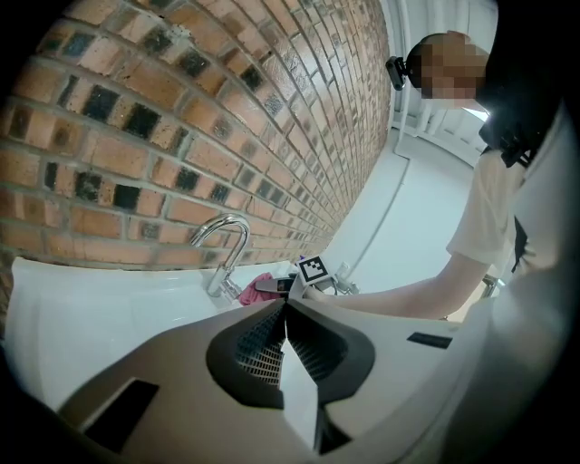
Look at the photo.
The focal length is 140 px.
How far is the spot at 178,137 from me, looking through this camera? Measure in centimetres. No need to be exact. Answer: 16 centimetres
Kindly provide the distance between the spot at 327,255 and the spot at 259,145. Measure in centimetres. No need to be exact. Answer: 143 centimetres
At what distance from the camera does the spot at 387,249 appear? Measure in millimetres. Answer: 1245 millimetres
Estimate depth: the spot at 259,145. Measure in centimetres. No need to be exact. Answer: 29 centimetres
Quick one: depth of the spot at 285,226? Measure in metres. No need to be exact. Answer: 0.59 metres
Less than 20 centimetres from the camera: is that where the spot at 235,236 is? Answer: no
